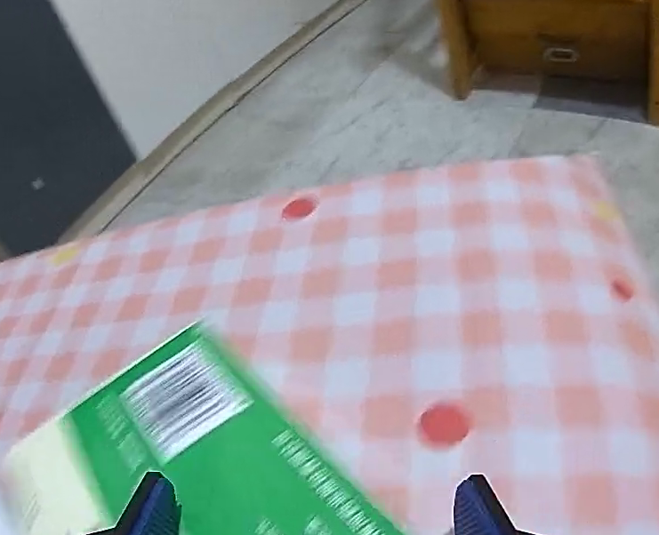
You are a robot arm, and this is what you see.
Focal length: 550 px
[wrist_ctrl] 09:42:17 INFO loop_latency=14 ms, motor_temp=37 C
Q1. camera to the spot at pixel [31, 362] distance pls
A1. Looks like 22.3 centimeters.

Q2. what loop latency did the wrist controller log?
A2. 14 ms

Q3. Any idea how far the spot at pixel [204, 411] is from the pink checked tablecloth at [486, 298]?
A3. I get 10.0 centimeters.

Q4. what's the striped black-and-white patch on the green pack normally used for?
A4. scanning the product at checkout

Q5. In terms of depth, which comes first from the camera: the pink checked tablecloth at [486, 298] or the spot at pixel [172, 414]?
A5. That would be the spot at pixel [172, 414].

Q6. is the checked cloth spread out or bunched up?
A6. spread out flat

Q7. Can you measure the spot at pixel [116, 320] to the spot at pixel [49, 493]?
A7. About 10.9 centimeters apart.

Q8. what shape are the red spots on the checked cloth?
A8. round dots

